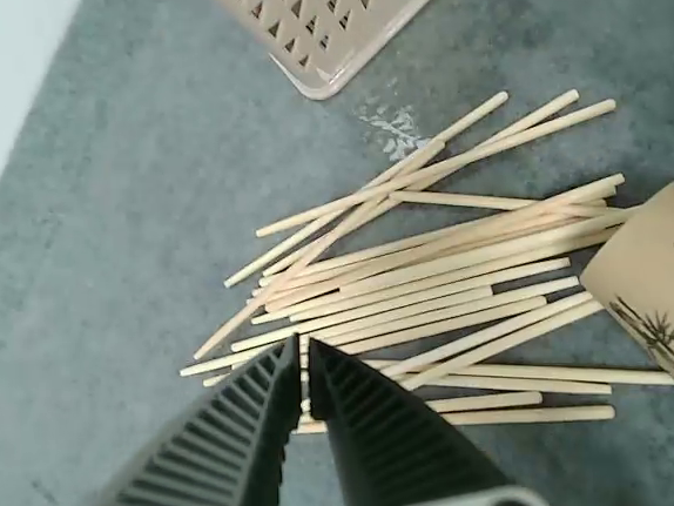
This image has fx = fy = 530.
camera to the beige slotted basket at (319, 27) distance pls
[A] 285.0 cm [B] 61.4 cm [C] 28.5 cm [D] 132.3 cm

[C]

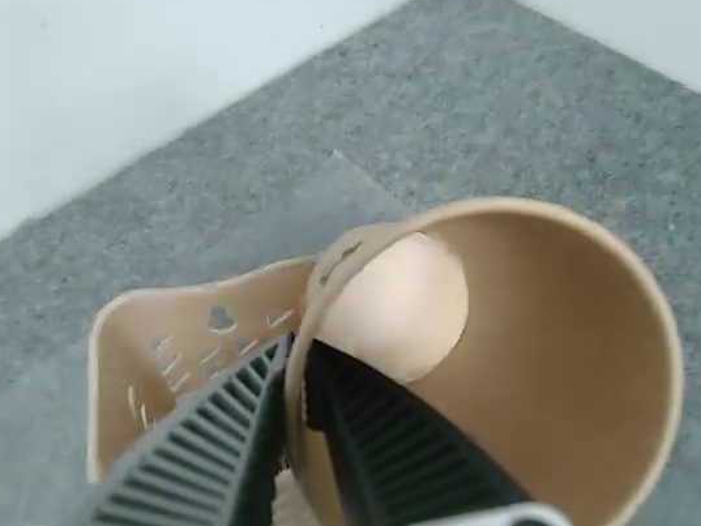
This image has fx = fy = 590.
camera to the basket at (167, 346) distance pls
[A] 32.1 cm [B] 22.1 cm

[B]

